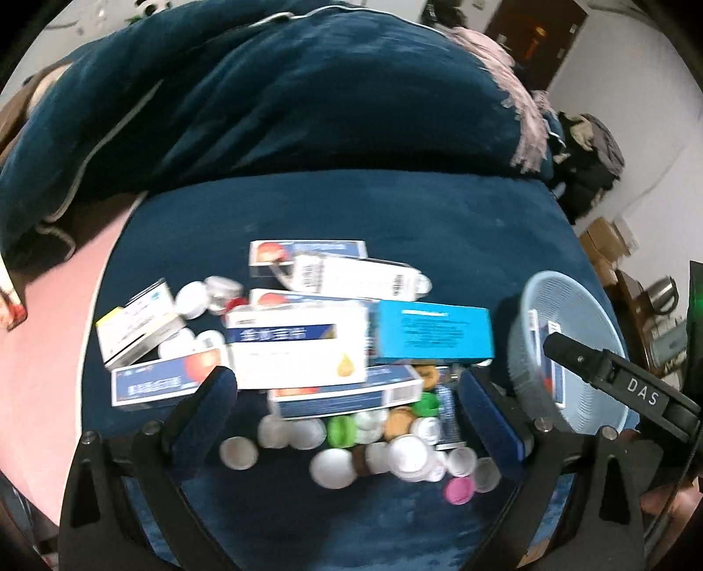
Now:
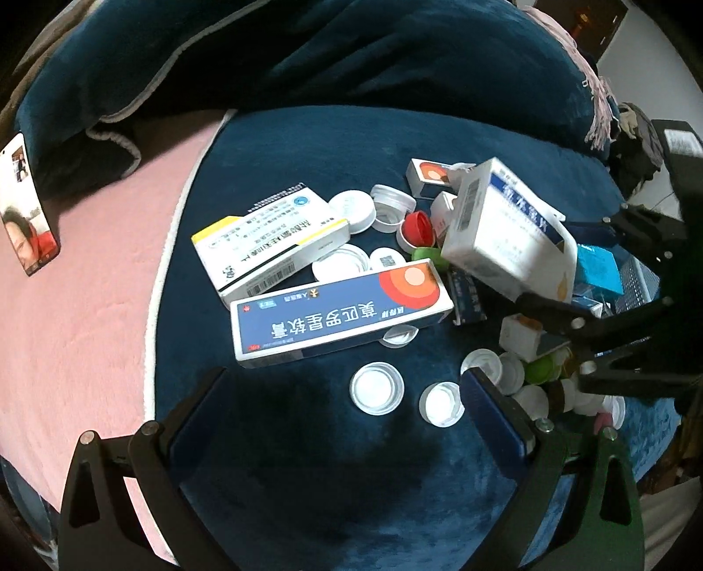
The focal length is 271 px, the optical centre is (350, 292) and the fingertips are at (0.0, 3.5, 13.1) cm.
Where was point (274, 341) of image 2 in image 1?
[129, 396]
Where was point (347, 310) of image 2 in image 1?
[165, 381]
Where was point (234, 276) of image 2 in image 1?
[113, 353]
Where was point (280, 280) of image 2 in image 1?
[141, 355]
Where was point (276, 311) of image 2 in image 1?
[131, 378]
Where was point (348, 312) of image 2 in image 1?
[166, 382]
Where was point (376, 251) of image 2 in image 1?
[201, 334]
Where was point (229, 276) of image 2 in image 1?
[110, 354]
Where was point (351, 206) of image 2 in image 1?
[188, 298]
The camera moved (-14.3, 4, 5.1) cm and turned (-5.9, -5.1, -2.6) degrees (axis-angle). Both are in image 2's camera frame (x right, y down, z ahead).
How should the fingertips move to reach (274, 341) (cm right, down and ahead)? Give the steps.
Match in image 1: (129, 396)
Lens distortion: too large to triangulate
Estimated depth ~ 14.0 cm
Right of the camera ~ -4.1 cm
Down from the camera ~ 2.6 cm
From the fingertips = (right, down, depth) - fingertips = (-4.1, 2.6, 14.0) - (0.0, 3.5, 13.1) = (-4.1, -0.9, 0.9) cm
Would the fingertips close on that exact spot? maybe
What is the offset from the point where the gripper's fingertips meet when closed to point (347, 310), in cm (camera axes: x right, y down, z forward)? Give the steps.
Match in image 1: (165, 381)
Lens distortion: too large to triangulate
Estimated depth ~ 15.0 cm
Right of the camera = (x - centre x) * depth / focal length = (347 - 350) * 15.0 / 271 = -0.2 cm
Down from the camera = (y - centre y) * depth / focal length = (310 - 292) * 15.0 / 271 = 1.0 cm
From the fingertips = (right, down, depth) - fingertips = (-0.2, 1.0, 15.0) - (0.0, 3.5, 13.1) = (-0.2, -2.5, 1.9) cm
Would the fingertips close on that exact spot? no
